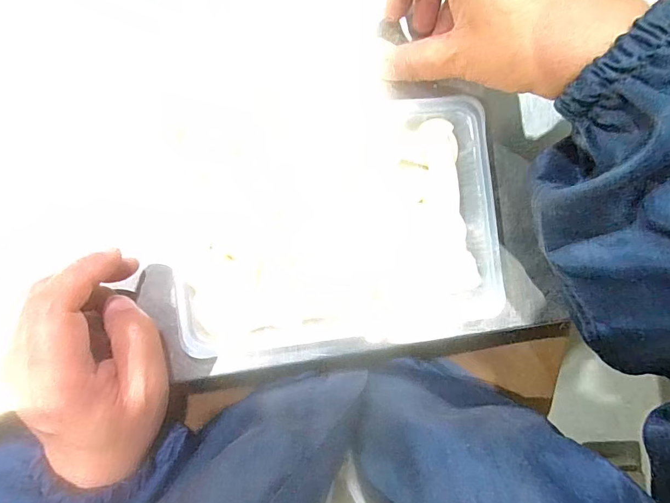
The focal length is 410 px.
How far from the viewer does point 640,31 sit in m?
0.167

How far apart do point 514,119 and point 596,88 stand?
120mm

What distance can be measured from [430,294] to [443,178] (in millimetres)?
84

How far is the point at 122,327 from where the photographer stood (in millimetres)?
223

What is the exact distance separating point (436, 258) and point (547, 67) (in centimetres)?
14.1

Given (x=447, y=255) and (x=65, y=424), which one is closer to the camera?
(x=65, y=424)

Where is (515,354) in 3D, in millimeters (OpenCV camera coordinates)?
(171, 97, 384)

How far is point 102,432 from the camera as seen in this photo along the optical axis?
212 millimetres

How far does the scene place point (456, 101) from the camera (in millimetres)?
268

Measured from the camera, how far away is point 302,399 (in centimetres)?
23.8

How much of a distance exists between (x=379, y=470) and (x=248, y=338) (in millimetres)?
115

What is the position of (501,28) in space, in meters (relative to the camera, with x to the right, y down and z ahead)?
(0.080, -0.107, 0.195)

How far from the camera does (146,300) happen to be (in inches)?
10.59

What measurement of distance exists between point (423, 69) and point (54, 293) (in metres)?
0.229

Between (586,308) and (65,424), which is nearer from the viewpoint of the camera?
(65,424)

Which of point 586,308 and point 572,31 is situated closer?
point 572,31

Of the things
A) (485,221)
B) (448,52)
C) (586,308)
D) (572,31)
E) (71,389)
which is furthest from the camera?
(485,221)

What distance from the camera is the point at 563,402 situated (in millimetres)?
925

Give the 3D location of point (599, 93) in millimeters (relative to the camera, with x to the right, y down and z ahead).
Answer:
(114, -68, 176)

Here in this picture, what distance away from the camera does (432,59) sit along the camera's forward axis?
23.3cm

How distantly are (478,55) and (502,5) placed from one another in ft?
0.078

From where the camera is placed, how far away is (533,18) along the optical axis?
0.603ft

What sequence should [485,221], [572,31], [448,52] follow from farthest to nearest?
[485,221] → [448,52] → [572,31]
